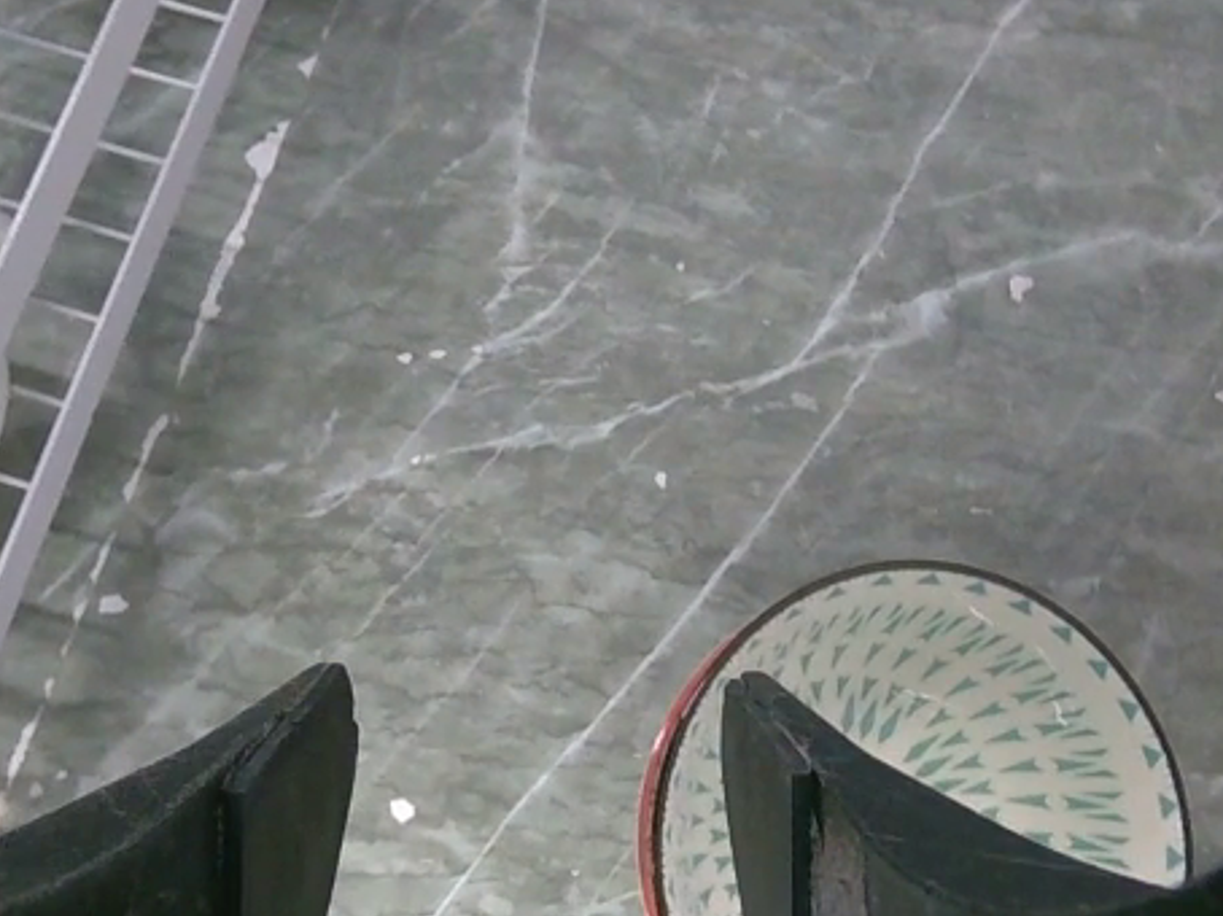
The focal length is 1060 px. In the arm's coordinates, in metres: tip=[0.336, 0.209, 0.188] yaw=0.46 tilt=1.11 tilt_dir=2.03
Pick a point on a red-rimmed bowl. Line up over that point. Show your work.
Red-rimmed bowl: pixel (965, 734)
Where the gripper would land: (574, 752)
Gap right in the picture ≈ 0.093 m
Gap up in the picture ≈ -0.001 m
Picture right, in the arm's axes = (cos(yaw), sin(yaw)) = (cos(0.46), sin(0.46)) = (0.896, 0.444)
Picture up, in the arm's axes = (-sin(yaw), cos(yaw)) = (-0.444, 0.896)
Move = gap right × picture right + gap up × picture up = 0.093 × (0.896, 0.444) + (-0.001) × (-0.444, 0.896) = (0.084, 0.040) m
Target = tip + move = (0.336, 0.209) + (0.084, 0.040) = (0.420, 0.249) m
Length of the move = √(0.084² + 0.040²) = 0.093 m
Lined up before moving (within 0.02 m)? 0.093 ≥ 0.02, so no
